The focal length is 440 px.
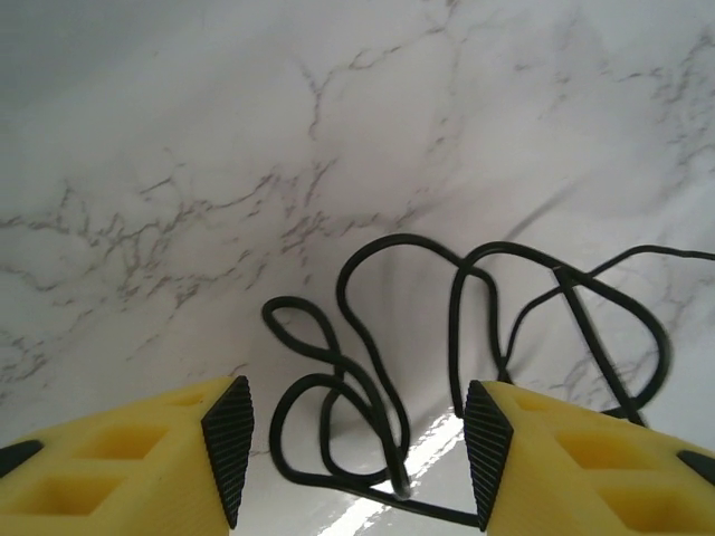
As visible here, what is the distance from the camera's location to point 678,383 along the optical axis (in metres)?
0.141

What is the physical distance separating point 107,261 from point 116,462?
5.8 cm

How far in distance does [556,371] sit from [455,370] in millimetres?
33

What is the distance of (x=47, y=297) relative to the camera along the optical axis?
0.331 feet

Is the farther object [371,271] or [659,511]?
[371,271]

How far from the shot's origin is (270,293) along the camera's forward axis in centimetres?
11.2

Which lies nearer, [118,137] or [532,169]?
[118,137]

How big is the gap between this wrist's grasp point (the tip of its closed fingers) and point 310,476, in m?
0.034

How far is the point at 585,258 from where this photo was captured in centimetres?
13.3

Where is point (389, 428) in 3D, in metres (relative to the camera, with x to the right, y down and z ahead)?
(0.009, 0.044, 0.118)

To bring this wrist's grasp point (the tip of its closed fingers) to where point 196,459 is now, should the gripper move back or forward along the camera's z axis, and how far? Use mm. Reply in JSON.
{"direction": "back", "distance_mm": 29}

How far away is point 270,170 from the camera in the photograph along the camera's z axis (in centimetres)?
11.2

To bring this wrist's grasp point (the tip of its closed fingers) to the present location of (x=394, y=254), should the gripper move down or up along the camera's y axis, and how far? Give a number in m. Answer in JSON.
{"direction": "up", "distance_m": 0.033}

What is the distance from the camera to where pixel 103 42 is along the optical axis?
4.06 inches

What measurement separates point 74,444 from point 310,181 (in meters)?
0.076

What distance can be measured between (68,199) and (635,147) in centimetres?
16.1

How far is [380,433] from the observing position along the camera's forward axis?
0.386ft

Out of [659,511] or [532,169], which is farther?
[532,169]

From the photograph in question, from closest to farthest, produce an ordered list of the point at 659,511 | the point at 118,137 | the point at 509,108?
the point at 659,511, the point at 118,137, the point at 509,108

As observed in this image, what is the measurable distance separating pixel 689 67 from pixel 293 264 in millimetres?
144

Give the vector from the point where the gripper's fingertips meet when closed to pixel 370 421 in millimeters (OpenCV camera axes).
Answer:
(3, 12, 23)

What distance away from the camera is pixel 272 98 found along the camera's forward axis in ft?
0.367

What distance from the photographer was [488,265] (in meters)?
0.126

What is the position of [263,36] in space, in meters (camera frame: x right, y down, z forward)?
(-0.024, -0.059, 0.111)

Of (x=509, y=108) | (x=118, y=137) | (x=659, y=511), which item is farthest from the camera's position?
(x=509, y=108)

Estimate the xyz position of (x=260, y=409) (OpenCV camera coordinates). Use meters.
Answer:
(-0.024, 0.037, 0.112)

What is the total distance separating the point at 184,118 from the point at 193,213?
0.024 meters
